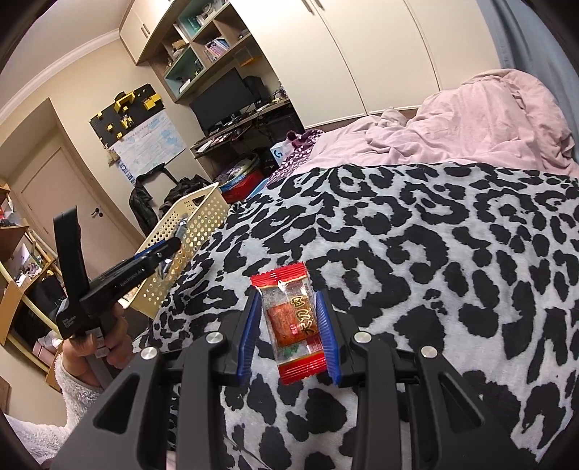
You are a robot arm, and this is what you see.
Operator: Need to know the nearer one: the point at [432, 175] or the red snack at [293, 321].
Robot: The red snack at [293, 321].
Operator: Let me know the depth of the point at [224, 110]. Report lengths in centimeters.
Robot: 178.2 cm.
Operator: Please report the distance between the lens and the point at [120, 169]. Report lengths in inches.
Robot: 64.0 in.
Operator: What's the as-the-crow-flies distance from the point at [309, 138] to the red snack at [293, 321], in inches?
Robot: 54.7 in.
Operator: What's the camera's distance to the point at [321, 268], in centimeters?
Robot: 21.0 cm.
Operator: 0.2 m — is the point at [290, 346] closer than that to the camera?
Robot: Yes.
